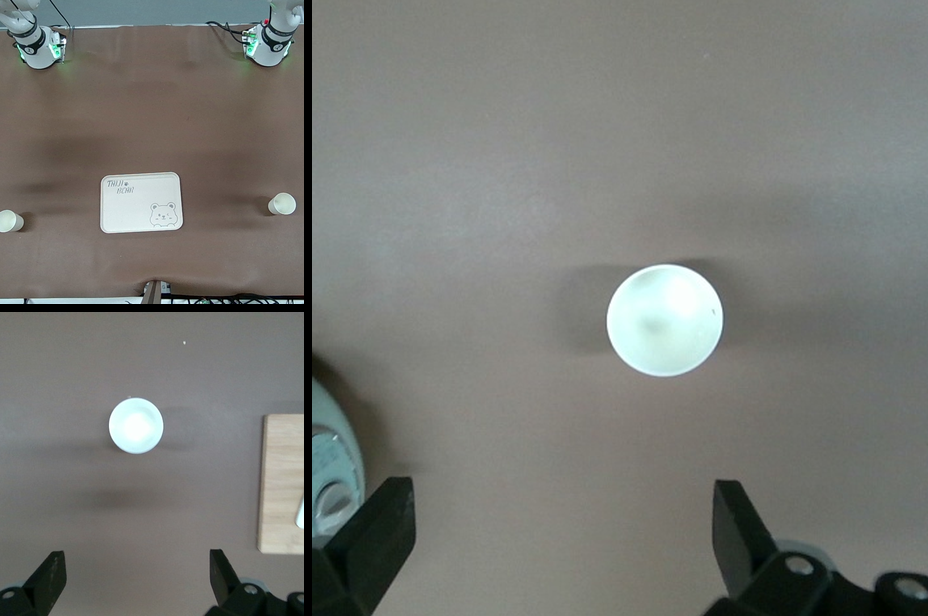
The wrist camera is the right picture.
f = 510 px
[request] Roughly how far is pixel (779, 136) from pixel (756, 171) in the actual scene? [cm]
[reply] Around 3.1 centimeters, point to point.
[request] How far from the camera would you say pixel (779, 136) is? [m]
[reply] The depth is 0.401 meters.
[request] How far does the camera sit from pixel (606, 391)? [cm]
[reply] About 43.8 centimeters from the camera.
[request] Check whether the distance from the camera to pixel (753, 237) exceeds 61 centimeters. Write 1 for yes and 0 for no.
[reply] 0
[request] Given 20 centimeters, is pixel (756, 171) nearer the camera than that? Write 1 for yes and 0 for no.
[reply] 0
